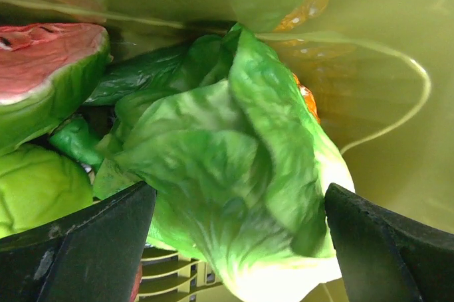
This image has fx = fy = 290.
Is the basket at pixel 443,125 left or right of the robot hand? That's right.
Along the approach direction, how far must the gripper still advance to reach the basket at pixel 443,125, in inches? Still 0.9 inches.
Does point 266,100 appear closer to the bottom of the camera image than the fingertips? No.
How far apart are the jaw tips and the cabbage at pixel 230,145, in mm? The gap is 39 millimeters.
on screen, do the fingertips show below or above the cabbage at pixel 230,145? In the 2D image, the fingertips are below the cabbage at pixel 230,145.
